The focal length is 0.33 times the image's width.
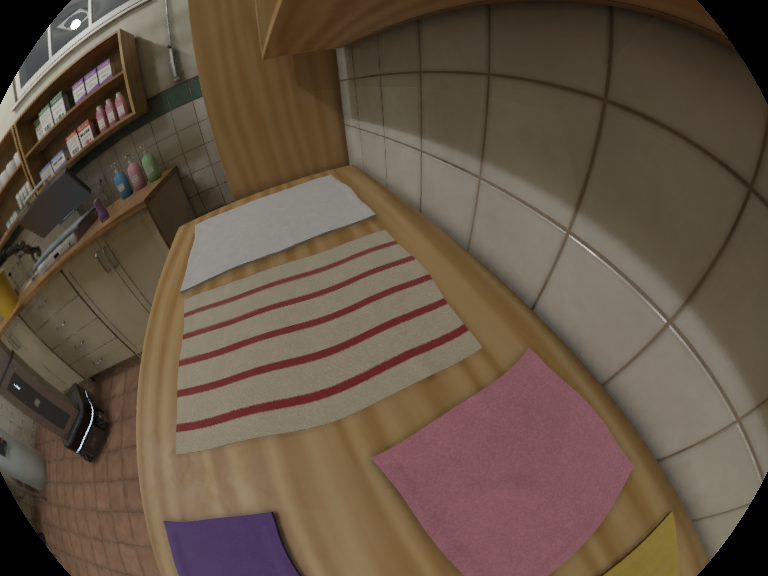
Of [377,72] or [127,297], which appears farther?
[127,297]

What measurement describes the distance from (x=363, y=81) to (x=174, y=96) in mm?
1350

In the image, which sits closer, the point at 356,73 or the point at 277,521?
the point at 277,521

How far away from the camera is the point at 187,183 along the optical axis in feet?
3.963

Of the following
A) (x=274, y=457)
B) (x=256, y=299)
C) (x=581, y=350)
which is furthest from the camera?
(x=256, y=299)

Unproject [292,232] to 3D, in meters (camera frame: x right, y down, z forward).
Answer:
(-0.182, -0.111, 0.482)

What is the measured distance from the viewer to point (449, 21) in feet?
0.671

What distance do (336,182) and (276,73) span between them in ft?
1.274

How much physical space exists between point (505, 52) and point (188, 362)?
1.870ft

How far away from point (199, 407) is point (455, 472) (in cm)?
30.3

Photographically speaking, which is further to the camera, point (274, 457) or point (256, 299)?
point (256, 299)

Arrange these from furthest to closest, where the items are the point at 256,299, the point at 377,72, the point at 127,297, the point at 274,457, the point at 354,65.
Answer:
1. the point at 127,297
2. the point at 354,65
3. the point at 377,72
4. the point at 256,299
5. the point at 274,457

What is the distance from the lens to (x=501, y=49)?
0.588 ft

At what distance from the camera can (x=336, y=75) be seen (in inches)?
22.49

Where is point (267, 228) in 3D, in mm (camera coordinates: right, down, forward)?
(-252, -128, 505)

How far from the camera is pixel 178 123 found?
3.092 ft

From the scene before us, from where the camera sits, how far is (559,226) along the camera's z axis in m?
0.237

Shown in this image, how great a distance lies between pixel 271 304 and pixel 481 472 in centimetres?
34.3

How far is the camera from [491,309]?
326mm

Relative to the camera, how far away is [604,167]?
0.157 metres

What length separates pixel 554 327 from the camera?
0.291 metres

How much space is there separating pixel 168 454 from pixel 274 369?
0.641 feet

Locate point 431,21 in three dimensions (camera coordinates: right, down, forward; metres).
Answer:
(0.070, -0.394, 0.227)
